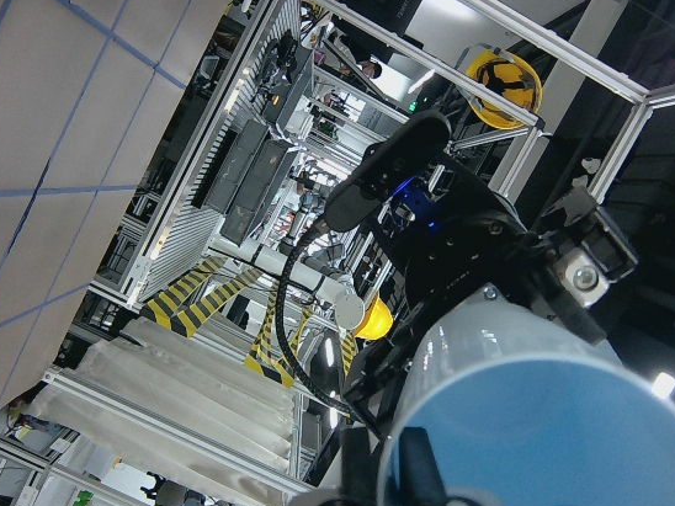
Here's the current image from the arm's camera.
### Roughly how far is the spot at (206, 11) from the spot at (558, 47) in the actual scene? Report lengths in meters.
0.752 meters

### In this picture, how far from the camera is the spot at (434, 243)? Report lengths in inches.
11.7 inches

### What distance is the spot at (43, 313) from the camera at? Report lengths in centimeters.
109.1 centimeters

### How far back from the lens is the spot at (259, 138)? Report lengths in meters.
2.226 meters

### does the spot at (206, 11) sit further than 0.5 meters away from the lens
Yes

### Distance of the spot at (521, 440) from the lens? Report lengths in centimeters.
19.9 centimeters

